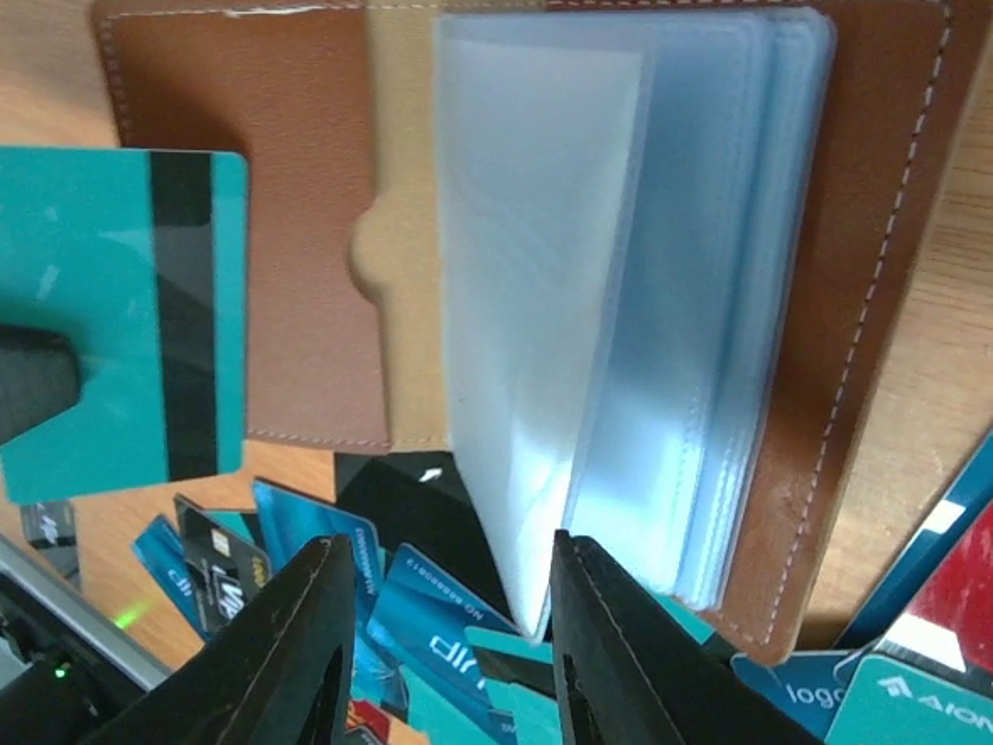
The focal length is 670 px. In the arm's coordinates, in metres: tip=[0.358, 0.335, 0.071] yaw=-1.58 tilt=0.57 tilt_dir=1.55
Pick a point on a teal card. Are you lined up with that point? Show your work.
Teal card: at (897, 703)
Spot straight below the gripper: (604, 392)
Gap right in the image ≈ 0.065 m
Gap up in the image ≈ -0.045 m
Image right, in the arm's axes = (cos(yaw), sin(yaw)) = (cos(-1.58), sin(-1.58)) = (-0.009, -1.000)
Image up, in the arm's axes = (-sin(yaw), cos(yaw)) = (1.000, -0.009)
Move = gap right × image right + gap up × image up = 0.065 × (-0.009, -1.000) + (-0.045) × (1.000, -0.009) = (-0.046, -0.065) m
New position = tip + move = (0.358, 0.335) + (-0.046, -0.065) = (0.312, 0.270) m
Distance to move = √((-0.046)² + (-0.065)²) = 0.080 m
Lined up (within 0.02 m)? 0.080 ≥ 0.02, so no
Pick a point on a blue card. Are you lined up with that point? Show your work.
Blue card: at (112, 247)
Spot straight below the gripper: (604, 392)
Gap right in the image ≈ -0.089 m
Gap up in the image ≈ 0.029 m
Image right, in the arm's axes = (cos(yaw), sin(yaw)) = (cos(-1.58), sin(-1.58)) = (-0.009, -1.000)
Image up, in the arm's axes = (-sin(yaw), cos(yaw)) = (1.000, -0.009)
Move = gap right × image right + gap up × image up = -0.089 × (-0.009, -1.000) + 0.029 × (1.000, -0.009) = (0.030, 0.089) m
New position = tip + move = (0.358, 0.335) + (0.030, 0.089) = (0.388, 0.424) m
Distance to move = √(0.030² + 0.089²) = 0.094 m
Lined up (within 0.02 m)? 0.094 ≥ 0.02, so no
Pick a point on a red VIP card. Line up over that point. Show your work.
Red VIP card: at (943, 634)
Spot straight below the gripper: (604, 392)
Gap right in the image ≈ 0.067 m
Gap up in the image ≈ -0.027 m
Image right, in the arm's axes = (cos(yaw), sin(yaw)) = (cos(-1.58), sin(-1.58)) = (-0.009, -1.000)
Image up, in the arm's axes = (-sin(yaw), cos(yaw)) = (1.000, -0.009)
Move = gap right × image right + gap up × image up = 0.067 × (-0.009, -1.000) + (-0.027) × (1.000, -0.009) = (-0.028, -0.067) m
New position = tip + move = (0.358, 0.335) + (-0.028, -0.067) = (0.330, 0.268) m
Distance to move = √((-0.028)² + (-0.067)²) = 0.073 m
Lined up already (within 0.02 m)? 0.073 ≥ 0.02, so no
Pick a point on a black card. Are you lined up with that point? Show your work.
Black card: at (228, 568)
Spot straight below the gripper: (604, 392)
Gap right in the image ≈ -0.144 m
Gap up in the image ≈ -0.128 m
Image right, in the arm's axes = (cos(yaw), sin(yaw)) = (cos(-1.58), sin(-1.58)) = (-0.009, -1.000)
Image up, in the arm's axes = (-sin(yaw), cos(yaw)) = (1.000, -0.009)
Move = gap right × image right + gap up × image up = -0.144 × (-0.009, -1.000) + (-0.128) × (1.000, -0.009) = (-0.127, 0.145) m
New position = tip + move = (0.358, 0.335) + (-0.127, 0.145) = (0.231, 0.480) m
Distance to move = √((-0.127)² + 0.145²) = 0.193 m
Lined up (within 0.02 m)? 0.193 ≥ 0.02, so no
